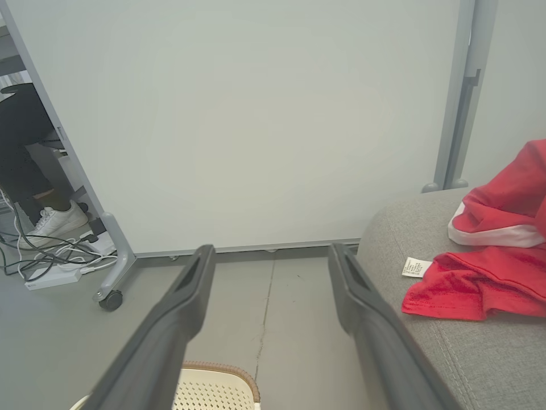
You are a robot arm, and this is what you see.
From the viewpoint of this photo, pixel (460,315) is 26.9 cm away.
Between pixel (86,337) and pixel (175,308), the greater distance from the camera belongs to pixel (86,337).
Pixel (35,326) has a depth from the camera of 81.1 cm.
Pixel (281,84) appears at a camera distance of 67.5 cm.
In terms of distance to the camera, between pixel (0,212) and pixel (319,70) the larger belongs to pixel (0,212).
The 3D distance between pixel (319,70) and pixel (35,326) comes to 109.6 cm.
